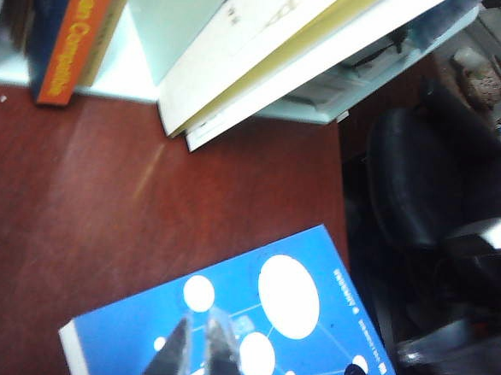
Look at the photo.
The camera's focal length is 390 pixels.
Prompt: If we want the bookshelf at (124, 79) and the blue book at (303, 327) less likely to touch, which way should the blue book at (303, 327) be nudged sideways in the picture, right or left?
Response: Right

Prompt: If this photo were mirrored horizontally, would the bookshelf at (124, 79) appear to the right or left of the blue book at (303, 327)?
Response: Right

Prompt: Suppose the wrist-camera picture is spun 180 degrees. Of the blue book at (303, 327) or the bookshelf at (124, 79), which ends up closer to the image's bottom?
Response: The bookshelf

